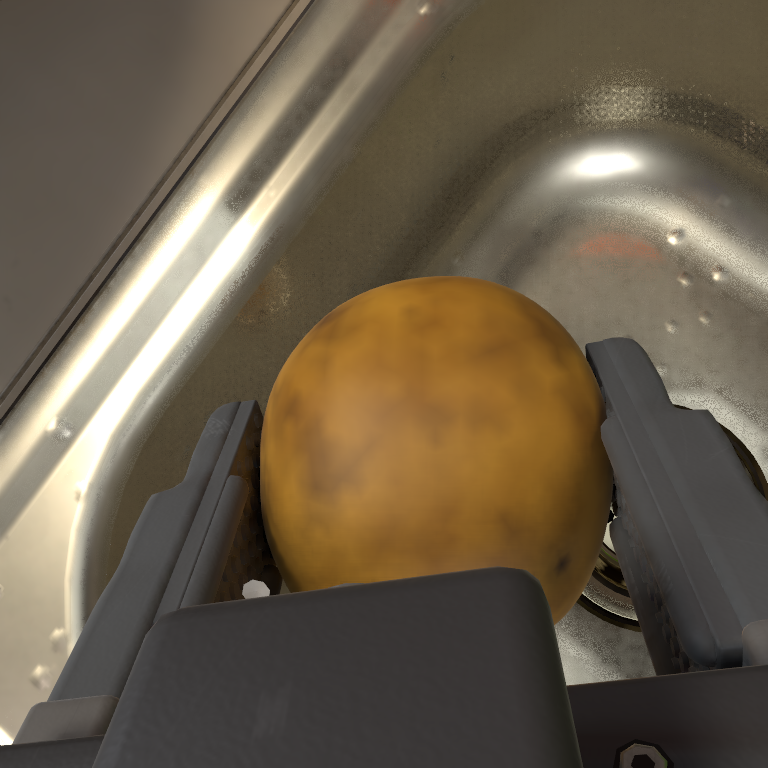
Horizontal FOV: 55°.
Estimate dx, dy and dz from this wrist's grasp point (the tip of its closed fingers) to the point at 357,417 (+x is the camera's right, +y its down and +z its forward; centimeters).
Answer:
(-1.4, -0.4, -3.9)

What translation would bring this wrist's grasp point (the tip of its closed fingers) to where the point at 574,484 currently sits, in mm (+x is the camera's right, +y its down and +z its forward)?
(22, 7, -37)

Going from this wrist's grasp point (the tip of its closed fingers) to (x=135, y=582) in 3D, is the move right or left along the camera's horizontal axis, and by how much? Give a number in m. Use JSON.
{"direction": "left", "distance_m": 0.047}

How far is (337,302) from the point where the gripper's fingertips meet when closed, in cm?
11.9

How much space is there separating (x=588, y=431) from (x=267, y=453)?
0.056m

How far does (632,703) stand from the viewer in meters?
0.066

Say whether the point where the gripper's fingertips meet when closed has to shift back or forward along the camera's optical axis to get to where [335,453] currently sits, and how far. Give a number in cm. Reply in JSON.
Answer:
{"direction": "back", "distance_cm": 3.8}

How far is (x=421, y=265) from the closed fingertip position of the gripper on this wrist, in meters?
0.161

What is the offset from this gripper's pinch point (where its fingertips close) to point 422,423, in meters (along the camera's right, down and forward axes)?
(-0.003, -0.003, -0.041)

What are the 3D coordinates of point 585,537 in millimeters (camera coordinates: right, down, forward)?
(34, 26, 124)

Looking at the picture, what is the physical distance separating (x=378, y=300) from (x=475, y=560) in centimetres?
4.8

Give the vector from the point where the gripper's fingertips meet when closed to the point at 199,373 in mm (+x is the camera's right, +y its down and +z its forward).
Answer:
(-64, -12, 60)

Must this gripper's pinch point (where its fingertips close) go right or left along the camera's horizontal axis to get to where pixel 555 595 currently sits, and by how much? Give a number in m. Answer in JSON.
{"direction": "right", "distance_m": 0.020}

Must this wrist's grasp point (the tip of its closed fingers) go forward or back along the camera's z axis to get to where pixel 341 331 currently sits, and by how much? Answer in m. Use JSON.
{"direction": "back", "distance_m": 0.030}

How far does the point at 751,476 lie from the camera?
1.013ft

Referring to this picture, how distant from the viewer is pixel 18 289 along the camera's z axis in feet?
0.717

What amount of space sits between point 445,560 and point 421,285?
0.158 ft

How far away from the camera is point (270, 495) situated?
0.129 metres

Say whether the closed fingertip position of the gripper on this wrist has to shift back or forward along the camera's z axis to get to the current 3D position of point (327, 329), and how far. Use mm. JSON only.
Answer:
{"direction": "back", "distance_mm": 27}

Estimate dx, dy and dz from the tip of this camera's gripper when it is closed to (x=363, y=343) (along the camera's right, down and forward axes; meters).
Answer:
(-0.013, -0.016, -0.034)
